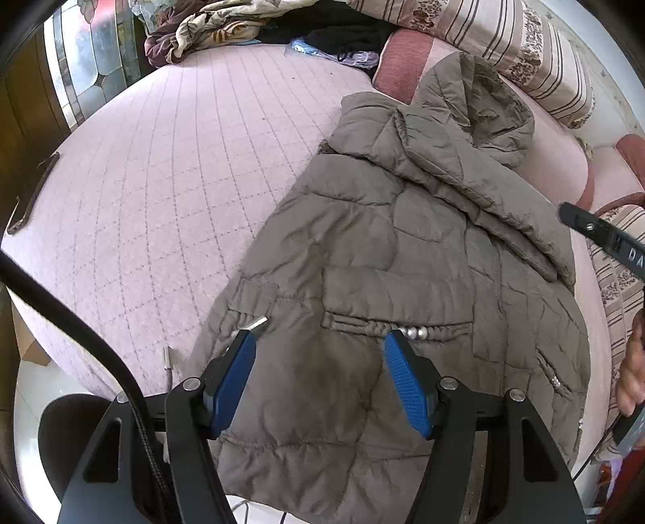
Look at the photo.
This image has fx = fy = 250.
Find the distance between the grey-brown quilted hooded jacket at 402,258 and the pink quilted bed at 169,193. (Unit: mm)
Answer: approx 243 millimetres
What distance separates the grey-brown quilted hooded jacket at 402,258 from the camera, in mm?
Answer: Looks like 205 millimetres.
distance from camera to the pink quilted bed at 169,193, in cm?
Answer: About 21.8 centimetres.
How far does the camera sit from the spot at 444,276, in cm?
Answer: It's roughly 20.3 centimetres from the lens.
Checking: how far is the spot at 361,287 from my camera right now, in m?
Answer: Its depth is about 0.184 metres.
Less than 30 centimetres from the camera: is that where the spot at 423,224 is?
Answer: yes
